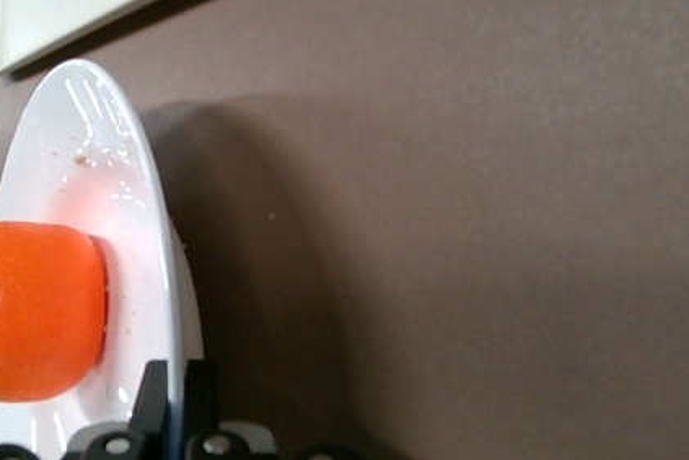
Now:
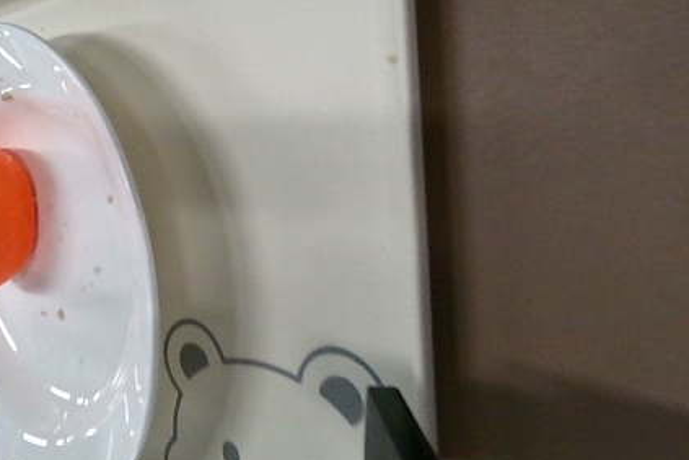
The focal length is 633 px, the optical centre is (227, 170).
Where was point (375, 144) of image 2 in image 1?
out of view
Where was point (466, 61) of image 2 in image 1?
out of view
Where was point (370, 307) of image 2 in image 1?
out of view
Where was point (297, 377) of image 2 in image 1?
out of view
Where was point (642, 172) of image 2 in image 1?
out of view
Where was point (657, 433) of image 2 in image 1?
out of view
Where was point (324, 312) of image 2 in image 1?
out of view
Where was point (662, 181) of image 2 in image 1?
out of view
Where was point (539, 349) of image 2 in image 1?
out of view
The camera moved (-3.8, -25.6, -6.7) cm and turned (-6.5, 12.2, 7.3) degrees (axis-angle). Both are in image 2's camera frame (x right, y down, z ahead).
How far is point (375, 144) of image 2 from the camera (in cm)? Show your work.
In image 1: out of view, so can't triangulate
Estimated depth ≈ 19.6 cm
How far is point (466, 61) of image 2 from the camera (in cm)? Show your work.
In image 1: out of view, so can't triangulate
Estimated depth ≈ 17.7 cm
